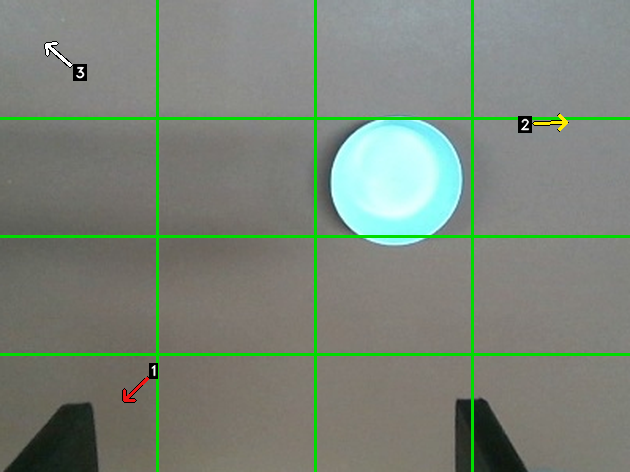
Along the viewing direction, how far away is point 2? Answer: about 0.571 m
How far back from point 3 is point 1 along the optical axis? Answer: about 0.106 m
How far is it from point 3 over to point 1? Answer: about 0.372 m
